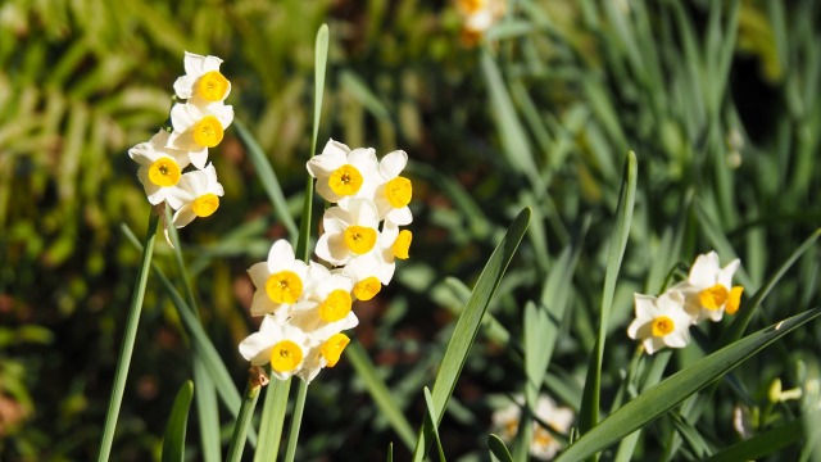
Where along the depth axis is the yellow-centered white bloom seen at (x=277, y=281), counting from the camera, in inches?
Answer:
27.3 in
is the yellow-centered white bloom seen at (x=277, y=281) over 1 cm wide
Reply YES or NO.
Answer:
YES
